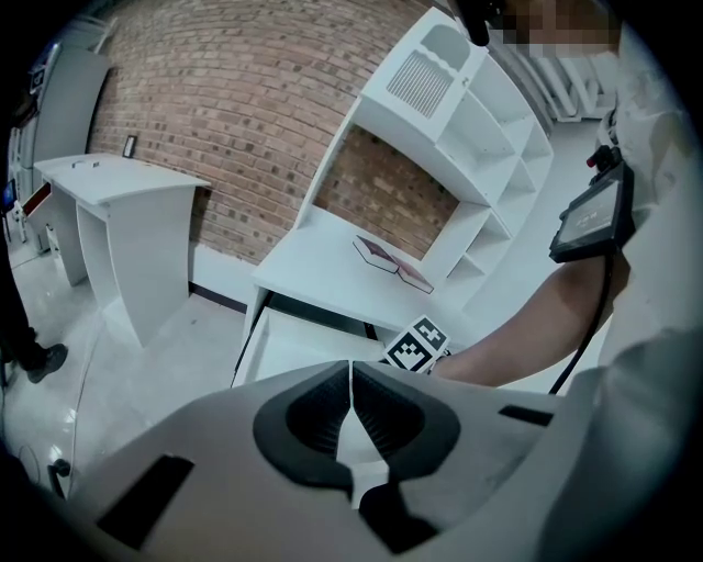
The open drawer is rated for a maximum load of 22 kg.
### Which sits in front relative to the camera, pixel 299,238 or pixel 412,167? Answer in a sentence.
Pixel 299,238 is the nearer one.

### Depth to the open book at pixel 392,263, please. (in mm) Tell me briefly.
Looks like 690 millimeters.

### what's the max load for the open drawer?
The open drawer is rated for 22 kg.

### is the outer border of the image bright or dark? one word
Dark

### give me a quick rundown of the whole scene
Fisheye view over a grey gripper with black fingers, facing a white desk with a shelf hutch, an open book on top and an open drawer. A person's arm with a device strapped to it reaches in from the right. Behind is a brick wall, with another white desk or stand and someone's leg and shoe on the left.

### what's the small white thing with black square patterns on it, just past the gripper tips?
a fiducial marker cube

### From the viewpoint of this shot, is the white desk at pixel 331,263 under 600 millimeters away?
yes

